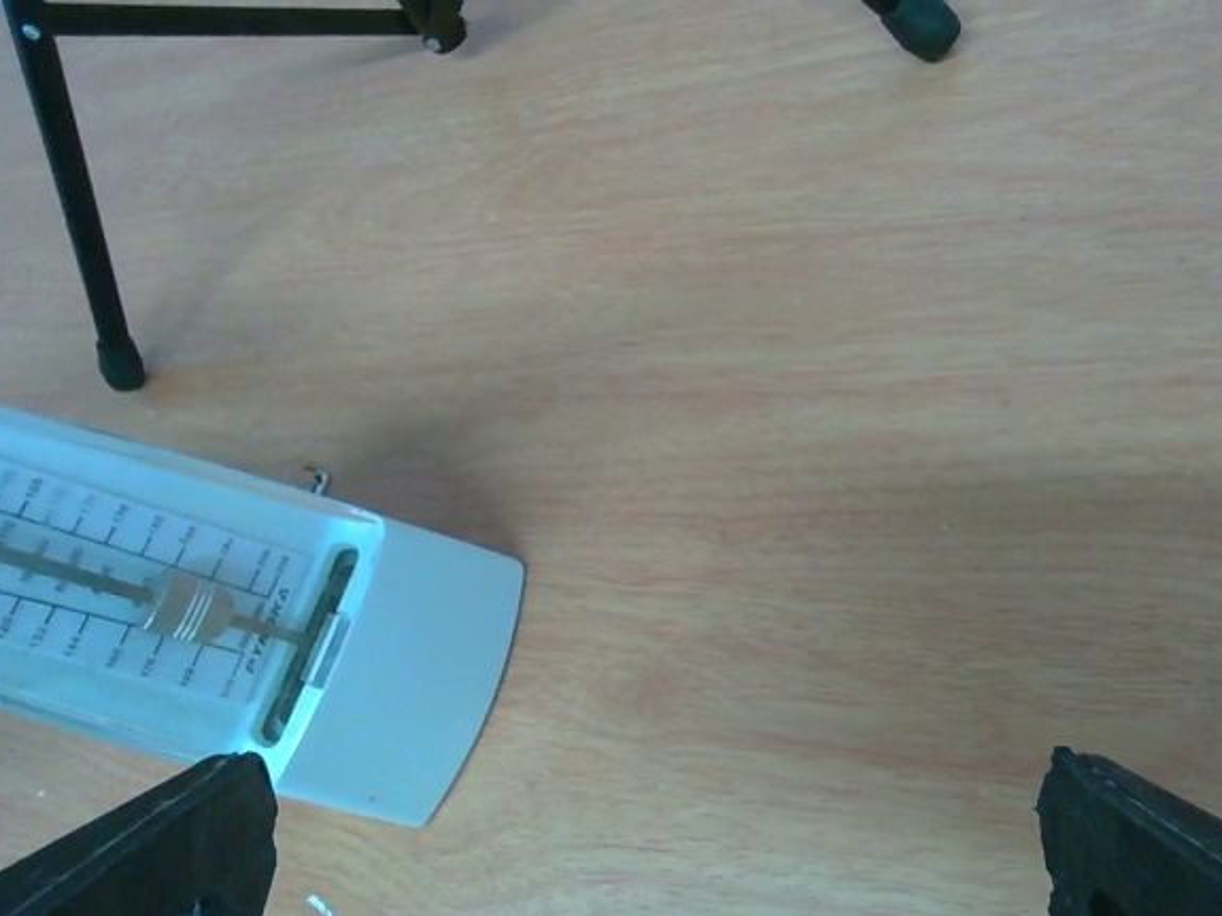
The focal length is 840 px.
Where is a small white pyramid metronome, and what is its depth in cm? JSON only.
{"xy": [179, 606], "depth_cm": 19.6}
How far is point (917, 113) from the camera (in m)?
0.29
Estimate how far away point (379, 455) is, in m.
0.33
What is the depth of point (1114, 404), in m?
0.23
